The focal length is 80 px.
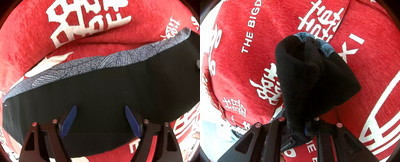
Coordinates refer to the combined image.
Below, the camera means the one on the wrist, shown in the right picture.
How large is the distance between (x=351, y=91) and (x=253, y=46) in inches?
12.66

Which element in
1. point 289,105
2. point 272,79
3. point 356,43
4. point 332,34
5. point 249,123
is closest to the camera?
point 289,105

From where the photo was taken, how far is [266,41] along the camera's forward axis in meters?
0.22

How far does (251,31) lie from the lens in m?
0.20

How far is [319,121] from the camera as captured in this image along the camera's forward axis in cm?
8.1

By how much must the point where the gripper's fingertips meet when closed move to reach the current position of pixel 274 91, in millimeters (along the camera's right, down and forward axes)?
(-105, -5, 198)

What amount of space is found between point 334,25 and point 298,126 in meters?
0.28

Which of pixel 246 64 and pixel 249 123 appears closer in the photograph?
pixel 246 64

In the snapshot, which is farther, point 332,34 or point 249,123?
point 249,123

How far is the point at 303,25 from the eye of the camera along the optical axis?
0.595 ft

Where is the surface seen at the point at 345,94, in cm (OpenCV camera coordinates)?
(6.2, 1.4, 8.7)

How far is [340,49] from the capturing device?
18.4 centimetres

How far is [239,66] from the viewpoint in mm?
260

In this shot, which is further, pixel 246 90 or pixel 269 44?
pixel 246 90

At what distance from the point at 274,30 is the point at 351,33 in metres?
0.23

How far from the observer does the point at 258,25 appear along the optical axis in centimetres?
18.5

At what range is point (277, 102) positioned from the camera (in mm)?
381

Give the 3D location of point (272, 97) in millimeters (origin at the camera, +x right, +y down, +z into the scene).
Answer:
(-124, 60, 342)

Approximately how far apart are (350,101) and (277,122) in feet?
0.56

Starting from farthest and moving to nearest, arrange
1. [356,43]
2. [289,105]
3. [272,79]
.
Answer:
1. [272,79]
2. [356,43]
3. [289,105]

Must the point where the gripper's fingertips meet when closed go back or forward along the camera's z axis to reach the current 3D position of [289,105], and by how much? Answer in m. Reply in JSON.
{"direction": "back", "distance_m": 0.051}

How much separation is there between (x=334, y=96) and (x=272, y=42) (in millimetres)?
244

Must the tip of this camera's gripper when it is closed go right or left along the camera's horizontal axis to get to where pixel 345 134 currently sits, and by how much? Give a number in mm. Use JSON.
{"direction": "right", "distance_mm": 47}

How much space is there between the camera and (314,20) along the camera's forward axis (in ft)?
0.57

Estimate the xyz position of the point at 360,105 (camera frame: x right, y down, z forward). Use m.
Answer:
(0.144, 0.049, 0.130)

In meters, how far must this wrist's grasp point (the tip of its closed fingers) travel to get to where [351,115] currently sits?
0.14

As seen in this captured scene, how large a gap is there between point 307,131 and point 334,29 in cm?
27.1
